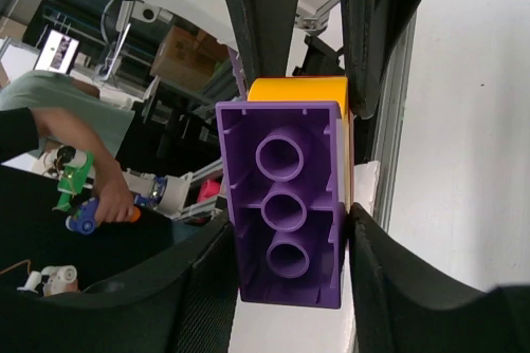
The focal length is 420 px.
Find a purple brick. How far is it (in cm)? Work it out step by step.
Pixel: (286, 205)
Opposite edges: (228, 206), (340, 202)
Size in pixels = √((340 − 228)² + (206 − 202)²) = 112 px
Real size ≈ 3.2 cm
Distance = focal length × real size ÷ size in pixels = 420 × 3.2 ÷ 112 = 12.0 cm
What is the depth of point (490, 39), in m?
0.475
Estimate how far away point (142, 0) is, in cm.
42.7
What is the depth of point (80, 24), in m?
4.086
